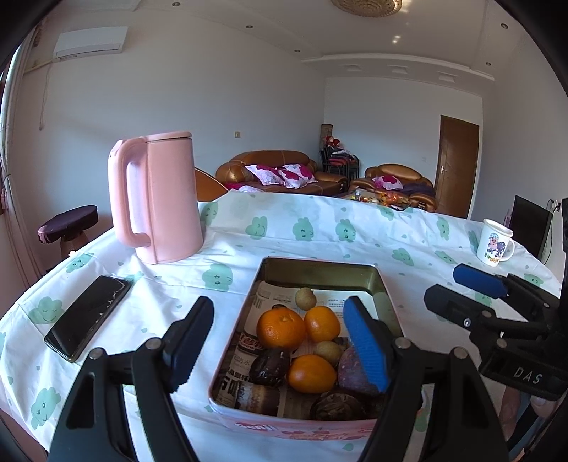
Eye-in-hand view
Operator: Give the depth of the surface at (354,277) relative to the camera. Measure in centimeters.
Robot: Looks like 27.1 centimeters.
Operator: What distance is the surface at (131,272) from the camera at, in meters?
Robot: Somewhere near 0.296 meters.
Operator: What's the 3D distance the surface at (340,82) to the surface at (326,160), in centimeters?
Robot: It comes to 197.0 centimeters.
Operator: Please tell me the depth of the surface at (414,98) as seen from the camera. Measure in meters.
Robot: Its depth is about 2.940 meters.
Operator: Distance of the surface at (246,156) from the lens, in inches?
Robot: Depth: 107.9 inches.
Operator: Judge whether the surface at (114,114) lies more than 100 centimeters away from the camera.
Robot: Yes
